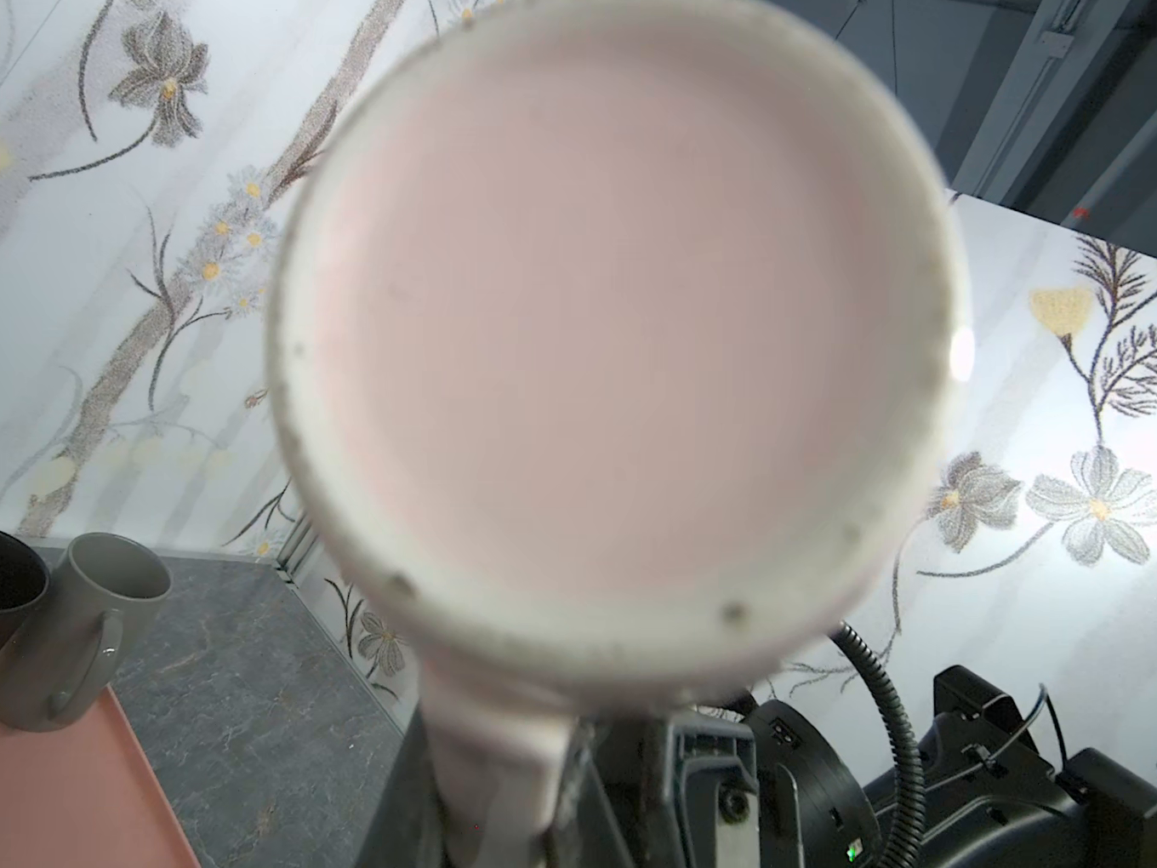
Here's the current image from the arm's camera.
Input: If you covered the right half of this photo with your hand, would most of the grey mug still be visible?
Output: yes
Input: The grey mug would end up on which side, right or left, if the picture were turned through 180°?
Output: right
